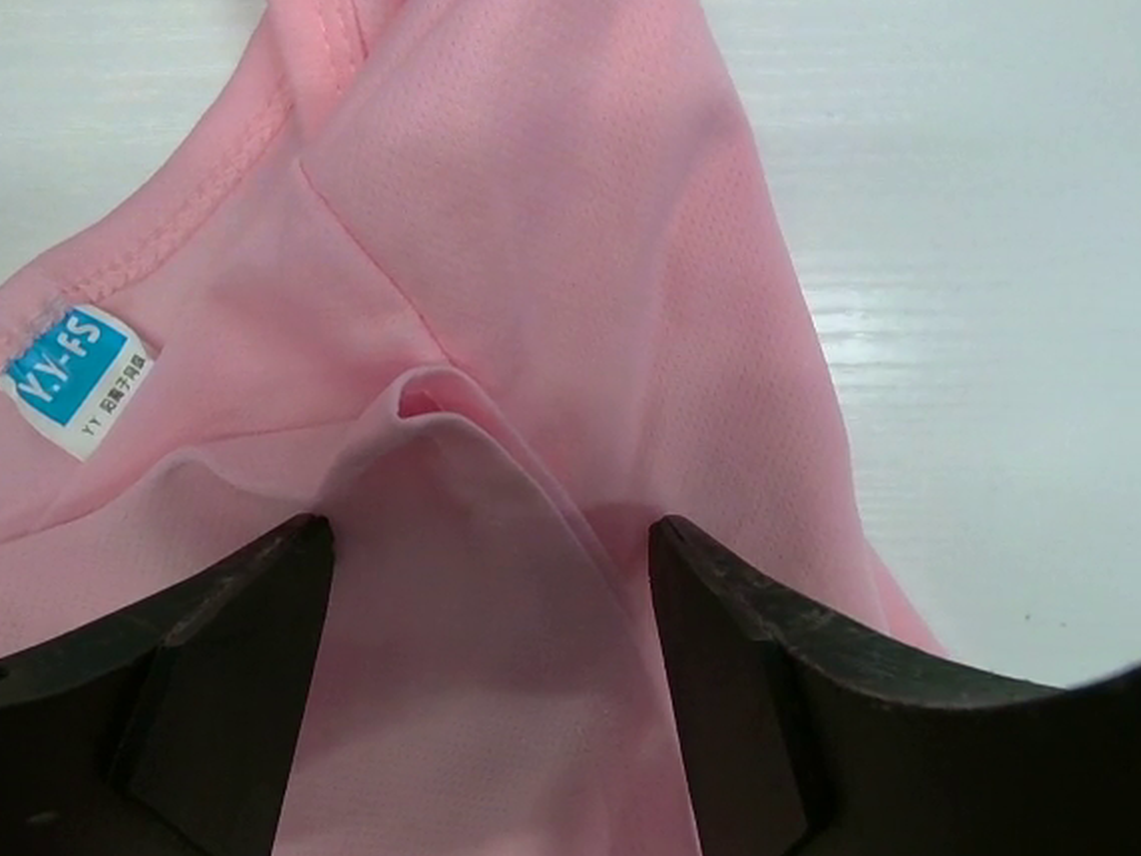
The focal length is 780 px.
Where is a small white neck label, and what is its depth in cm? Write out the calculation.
Location: (70, 384)
Endpoints: (33, 426), (129, 330)
Apparent size = √((129 - 33)² + (426 - 330)²) = 136 px
True size ≈ 2.4 cm
Distance = focal length × true size / apparent size = 780 × 2.4 / 136 = 13.8 cm
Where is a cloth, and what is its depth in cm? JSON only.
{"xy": [457, 282], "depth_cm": 13.5}
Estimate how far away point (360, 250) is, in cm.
13.2
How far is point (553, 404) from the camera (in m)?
0.139
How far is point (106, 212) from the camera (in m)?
0.134
